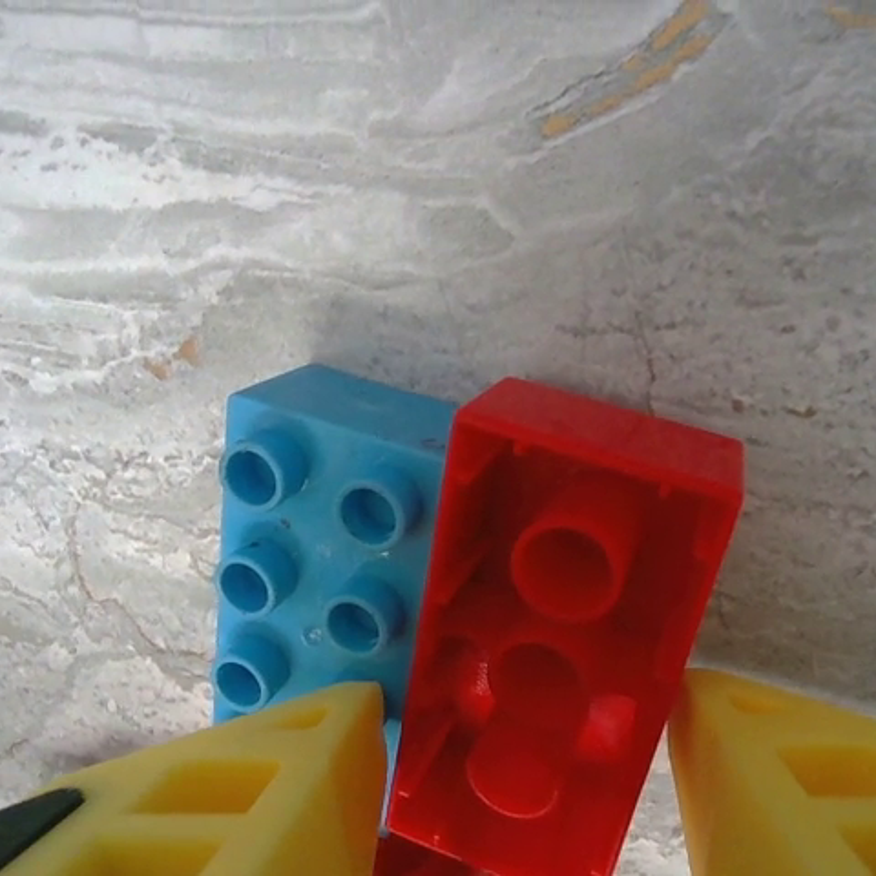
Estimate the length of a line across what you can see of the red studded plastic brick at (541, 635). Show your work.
True size ~ 3.1 cm
Endpoints: (426, 603), (680, 675)
Size in pixels = sqrt((680 - 426)**2 + (675 - 603)**2) = 264 px
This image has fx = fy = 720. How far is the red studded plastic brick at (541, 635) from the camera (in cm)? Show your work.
Depth = focal length * true size / size in pixels = 720 * 3.1 / 264 = 8.5 cm
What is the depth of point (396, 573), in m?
0.091
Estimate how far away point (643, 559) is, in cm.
8.7
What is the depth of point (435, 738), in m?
0.096
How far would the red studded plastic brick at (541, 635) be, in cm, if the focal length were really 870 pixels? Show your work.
Depth = focal length * true size / size in pixels = 870 * 3.1 / 264 = 10.2 cm
